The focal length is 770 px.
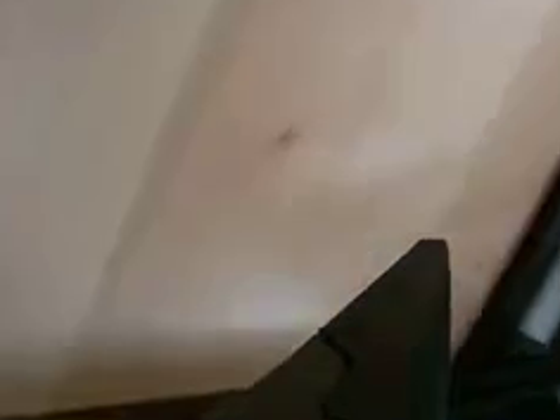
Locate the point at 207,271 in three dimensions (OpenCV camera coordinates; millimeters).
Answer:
(-15, 13, 180)

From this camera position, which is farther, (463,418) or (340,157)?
(463,418)

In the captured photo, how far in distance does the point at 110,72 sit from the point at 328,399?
91mm

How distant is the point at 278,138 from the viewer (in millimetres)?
169

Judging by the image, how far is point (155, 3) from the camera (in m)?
0.13

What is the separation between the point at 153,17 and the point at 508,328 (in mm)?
173

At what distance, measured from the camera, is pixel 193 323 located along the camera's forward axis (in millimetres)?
188

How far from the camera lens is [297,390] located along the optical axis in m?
0.06

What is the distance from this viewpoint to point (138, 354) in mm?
183

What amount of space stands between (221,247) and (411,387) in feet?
0.38

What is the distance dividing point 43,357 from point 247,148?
0.06 meters

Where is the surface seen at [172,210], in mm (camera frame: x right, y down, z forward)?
(-21, 0, 163)

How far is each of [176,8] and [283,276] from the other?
0.268ft

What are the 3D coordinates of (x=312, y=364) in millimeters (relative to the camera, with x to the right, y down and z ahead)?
(3, 13, 69)

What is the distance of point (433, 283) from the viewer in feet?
0.28

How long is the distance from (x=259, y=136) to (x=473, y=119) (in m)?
0.07

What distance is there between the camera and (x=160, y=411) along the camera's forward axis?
0.20 meters

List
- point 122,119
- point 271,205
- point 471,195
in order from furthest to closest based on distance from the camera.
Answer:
1. point 471,195
2. point 271,205
3. point 122,119

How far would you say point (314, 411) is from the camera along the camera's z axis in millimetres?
60

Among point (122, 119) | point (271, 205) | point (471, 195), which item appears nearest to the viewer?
point (122, 119)

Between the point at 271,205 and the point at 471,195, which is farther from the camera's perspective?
the point at 471,195

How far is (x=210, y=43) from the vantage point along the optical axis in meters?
0.14
